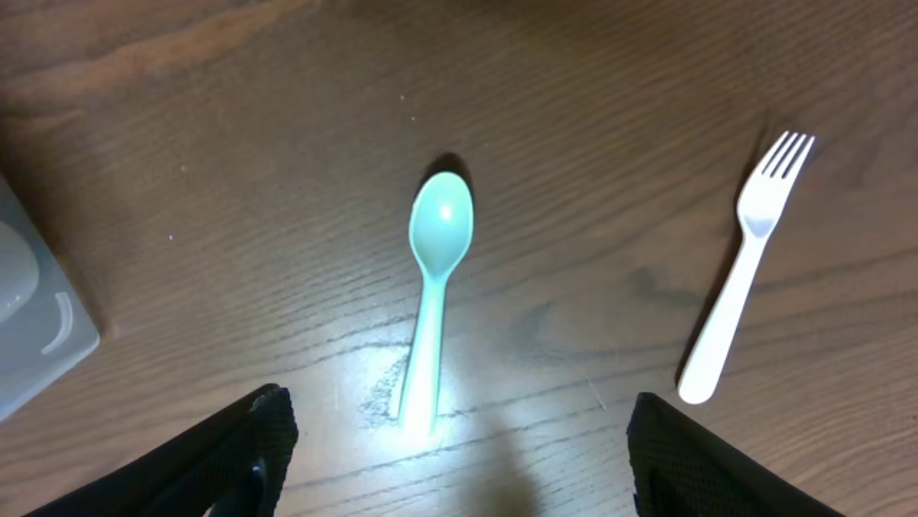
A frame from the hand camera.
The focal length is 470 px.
With respect to the fingers, the fork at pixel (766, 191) is located on the right.
Measured at the fingertips, my distance to the pale green spoon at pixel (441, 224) is 15.3 centimeters.
